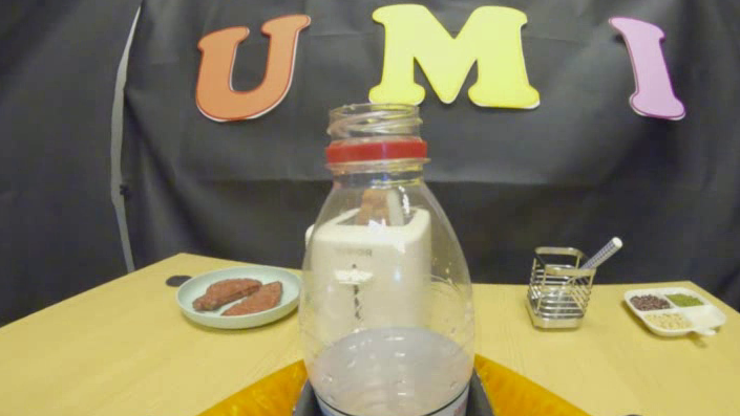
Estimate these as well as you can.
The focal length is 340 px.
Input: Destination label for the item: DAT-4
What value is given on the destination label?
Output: DAT-4
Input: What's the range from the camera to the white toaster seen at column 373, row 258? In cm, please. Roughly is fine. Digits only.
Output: 9
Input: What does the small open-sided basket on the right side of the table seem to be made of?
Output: It seems to be made of shiny metal wire.
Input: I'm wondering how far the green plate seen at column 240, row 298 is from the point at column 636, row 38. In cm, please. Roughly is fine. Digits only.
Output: 100
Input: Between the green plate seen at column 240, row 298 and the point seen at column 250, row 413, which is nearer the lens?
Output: point seen at column 250, row 413
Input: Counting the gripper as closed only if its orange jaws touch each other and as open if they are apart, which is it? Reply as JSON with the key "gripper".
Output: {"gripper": "open"}
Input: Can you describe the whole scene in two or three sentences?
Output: A clear, uncapped bottle with a red ring around its neck stands in the foreground, between orange gripper parts. Behind it, a light wooden table holds a white appliance, a pale plate with two brown pieces of food, a small metal basket and a white divided dish. Large letters U, M and I hang on a dark cloth backdrop.
